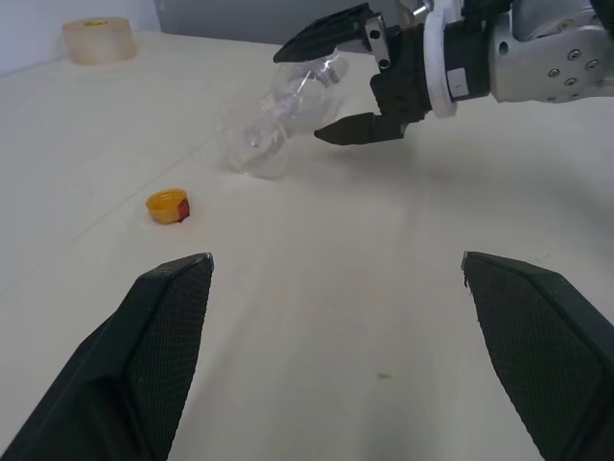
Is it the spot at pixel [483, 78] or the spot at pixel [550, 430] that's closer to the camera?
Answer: The spot at pixel [550, 430].
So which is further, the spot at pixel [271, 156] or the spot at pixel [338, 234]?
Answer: The spot at pixel [271, 156].
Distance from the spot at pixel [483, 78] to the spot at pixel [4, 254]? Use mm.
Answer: 336 millimetres.
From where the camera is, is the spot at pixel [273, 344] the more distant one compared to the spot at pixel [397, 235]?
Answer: No.
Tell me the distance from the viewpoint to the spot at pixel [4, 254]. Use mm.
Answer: 255 millimetres.
